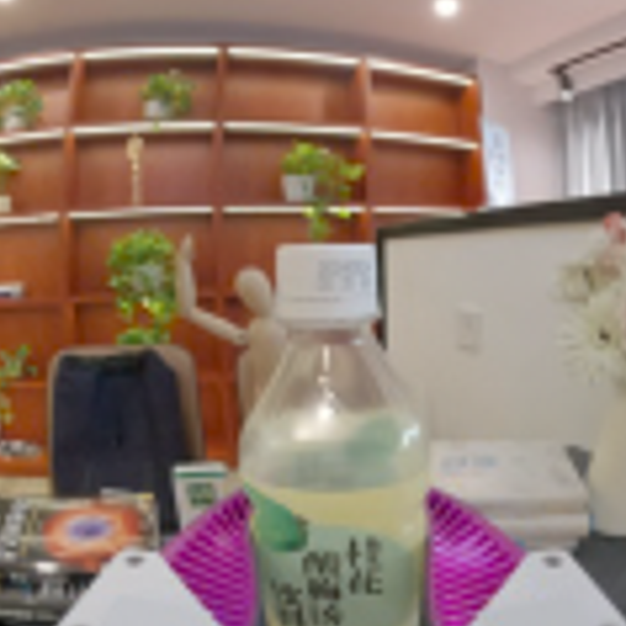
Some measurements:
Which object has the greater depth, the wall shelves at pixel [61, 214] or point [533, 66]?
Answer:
point [533, 66]
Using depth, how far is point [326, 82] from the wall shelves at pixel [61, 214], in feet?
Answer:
5.3 feet
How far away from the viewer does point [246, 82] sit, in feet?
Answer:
7.6 feet
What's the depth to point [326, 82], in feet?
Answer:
8.0 feet
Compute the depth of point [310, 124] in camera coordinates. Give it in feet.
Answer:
7.6 feet
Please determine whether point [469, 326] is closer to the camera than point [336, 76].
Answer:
yes
